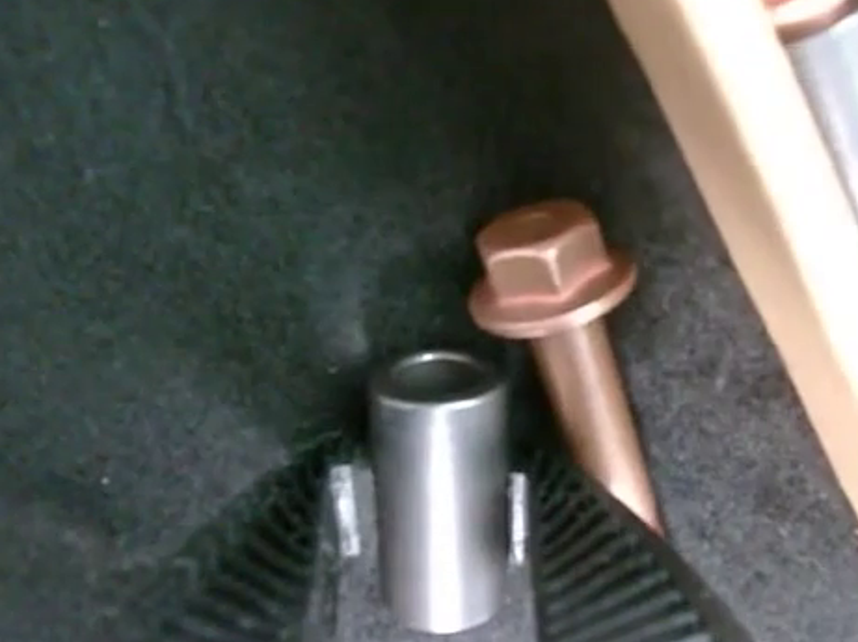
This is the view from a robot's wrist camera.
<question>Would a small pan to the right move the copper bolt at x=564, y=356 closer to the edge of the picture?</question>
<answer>No.</answer>
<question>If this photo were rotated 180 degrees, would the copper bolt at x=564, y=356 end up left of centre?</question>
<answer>Yes.</answer>
